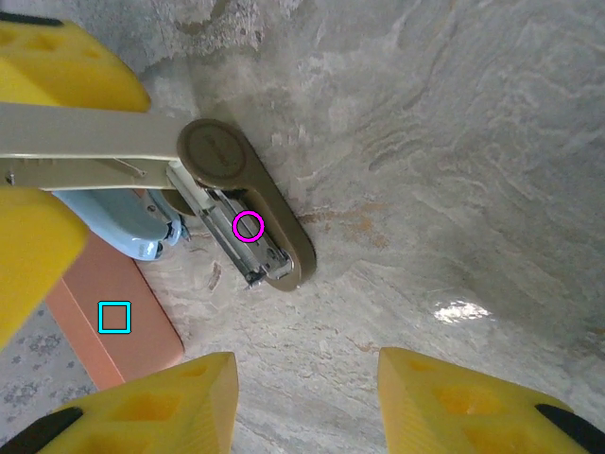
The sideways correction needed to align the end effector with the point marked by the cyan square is 0.12 m to the left.
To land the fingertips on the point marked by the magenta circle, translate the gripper 0.02 m to the left, 0.02 m up and 0.04 m forward.
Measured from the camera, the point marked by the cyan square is 0.24 m away.
